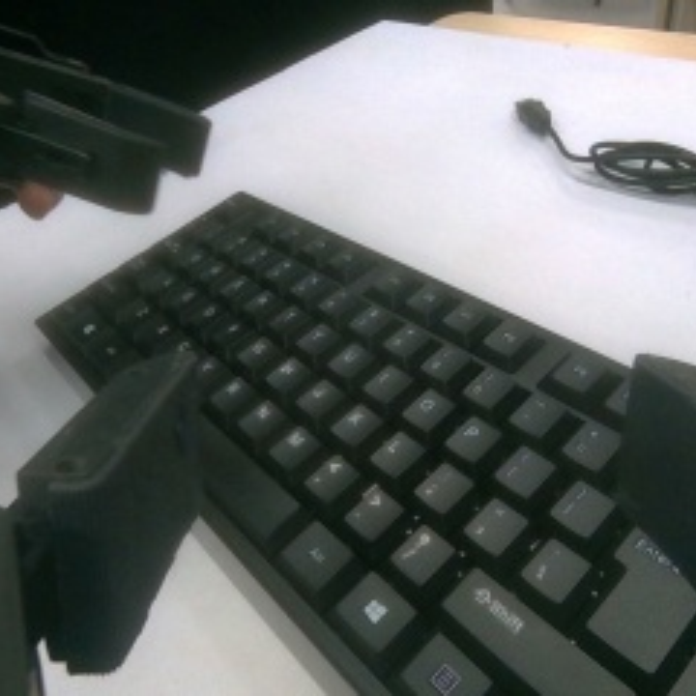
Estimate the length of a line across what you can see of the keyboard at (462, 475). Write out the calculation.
Physical span ~ 12.2 cm
Edge pixels: (295, 619), (598, 358)
Apparent span = sqrt((598 - 295)**2 + (619 - 358)**2) = 400 px
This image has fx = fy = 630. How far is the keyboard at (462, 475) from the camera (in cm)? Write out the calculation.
Distance from the camera = focal length * physical span / apparent span = 630 * 12.2 / 400 = 19.2 cm
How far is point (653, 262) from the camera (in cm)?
26.7
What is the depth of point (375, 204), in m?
0.34
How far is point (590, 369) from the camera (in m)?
0.20
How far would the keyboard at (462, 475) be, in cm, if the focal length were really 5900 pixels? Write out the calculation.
Distance from the camera = focal length * physical span / apparent span = 5900 * 12.2 / 400 = 179.9 cm
